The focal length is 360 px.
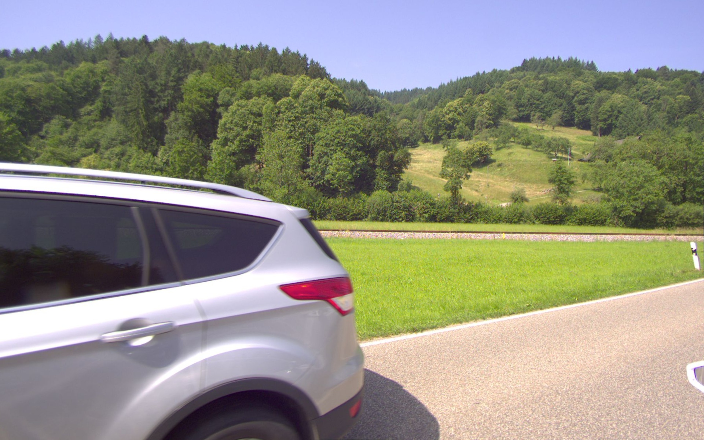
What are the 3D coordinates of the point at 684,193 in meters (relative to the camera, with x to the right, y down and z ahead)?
(64.85, -5.46, 71.02)

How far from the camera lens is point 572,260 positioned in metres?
17.5

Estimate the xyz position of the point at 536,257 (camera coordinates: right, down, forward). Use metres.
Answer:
(9.08, 1.68, 18.01)

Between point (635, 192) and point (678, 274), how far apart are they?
63.9 m

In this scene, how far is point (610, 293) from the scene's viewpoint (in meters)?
8.17

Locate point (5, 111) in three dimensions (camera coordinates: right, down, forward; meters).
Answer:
(-61.47, -18.81, 63.57)

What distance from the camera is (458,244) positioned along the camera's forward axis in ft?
81.0

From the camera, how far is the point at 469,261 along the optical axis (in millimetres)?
16505

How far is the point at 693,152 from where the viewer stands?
70.6 m

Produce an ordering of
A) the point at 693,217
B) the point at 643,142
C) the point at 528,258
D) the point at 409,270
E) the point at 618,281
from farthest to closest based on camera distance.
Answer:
the point at 643,142
the point at 693,217
the point at 528,258
the point at 618,281
the point at 409,270

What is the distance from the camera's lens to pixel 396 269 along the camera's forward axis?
6.97ft

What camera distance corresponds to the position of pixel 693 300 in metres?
7.34

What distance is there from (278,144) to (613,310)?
6244 cm

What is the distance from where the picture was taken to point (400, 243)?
2.34 meters

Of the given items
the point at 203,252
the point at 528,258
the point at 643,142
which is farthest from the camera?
the point at 643,142

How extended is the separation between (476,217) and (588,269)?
5783cm

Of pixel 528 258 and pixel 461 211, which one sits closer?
pixel 528 258

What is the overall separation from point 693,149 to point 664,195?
1014 centimetres

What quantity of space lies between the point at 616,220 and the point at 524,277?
69717mm

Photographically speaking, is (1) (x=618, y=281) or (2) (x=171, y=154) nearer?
(1) (x=618, y=281)

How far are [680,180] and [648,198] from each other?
1229cm

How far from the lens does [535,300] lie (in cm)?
726
